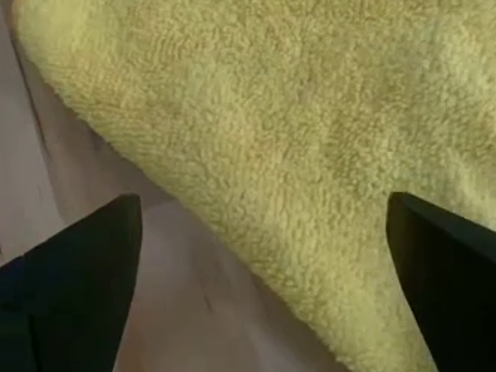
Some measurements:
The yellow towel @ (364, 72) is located 68 mm from the end effector's fingertips.
